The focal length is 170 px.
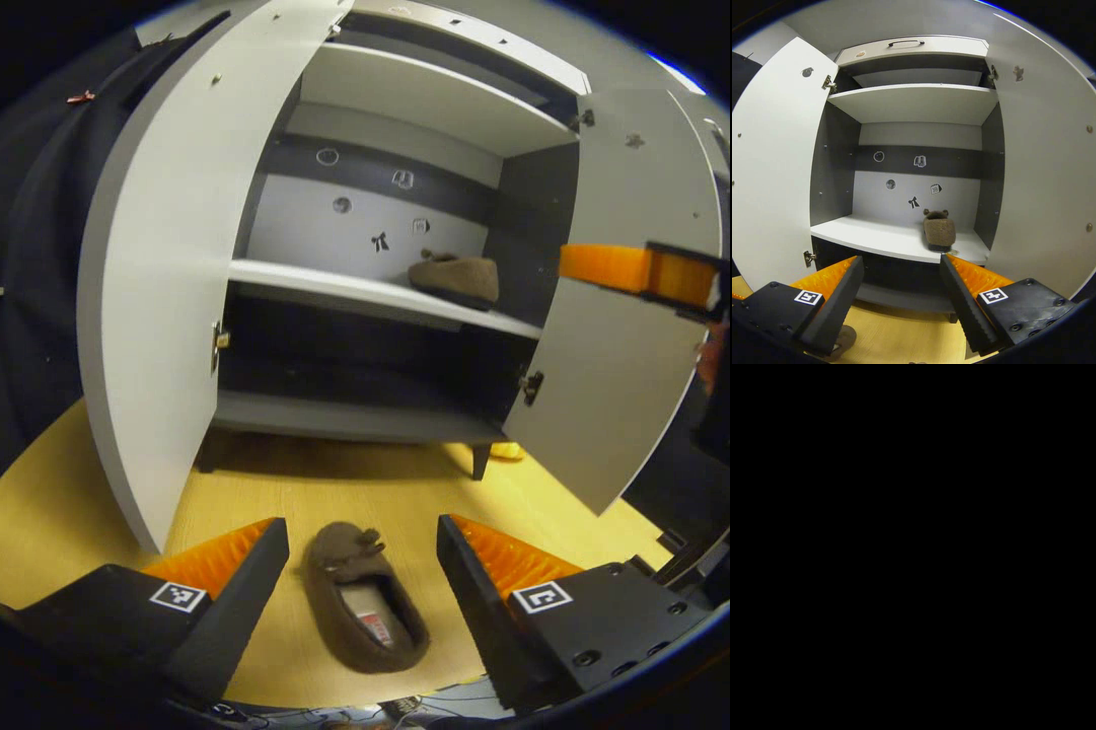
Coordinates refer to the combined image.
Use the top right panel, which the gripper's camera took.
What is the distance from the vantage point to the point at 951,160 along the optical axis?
0.584 metres

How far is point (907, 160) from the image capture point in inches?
24.00

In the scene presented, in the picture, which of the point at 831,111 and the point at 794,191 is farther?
the point at 831,111

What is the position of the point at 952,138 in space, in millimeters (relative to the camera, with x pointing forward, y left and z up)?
(588, -153, 188)

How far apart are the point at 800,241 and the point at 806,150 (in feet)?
0.881

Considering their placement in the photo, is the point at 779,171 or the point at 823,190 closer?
the point at 779,171

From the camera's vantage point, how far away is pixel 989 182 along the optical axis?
450mm

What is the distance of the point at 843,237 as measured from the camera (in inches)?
14.13

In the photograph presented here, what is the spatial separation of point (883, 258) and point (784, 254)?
1.360 feet

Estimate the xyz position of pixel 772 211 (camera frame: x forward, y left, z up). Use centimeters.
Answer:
(23.7, 30.0, -7.0)

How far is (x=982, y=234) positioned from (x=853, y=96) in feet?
2.021

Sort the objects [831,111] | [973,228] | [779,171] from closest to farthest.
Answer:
[779,171]
[831,111]
[973,228]

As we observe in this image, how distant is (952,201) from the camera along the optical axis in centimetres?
57.4

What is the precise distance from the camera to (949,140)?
590mm

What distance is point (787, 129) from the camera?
0.872ft

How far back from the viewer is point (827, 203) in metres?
0.460

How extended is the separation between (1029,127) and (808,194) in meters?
0.511

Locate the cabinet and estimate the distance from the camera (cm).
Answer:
(919,101), 44.1 cm
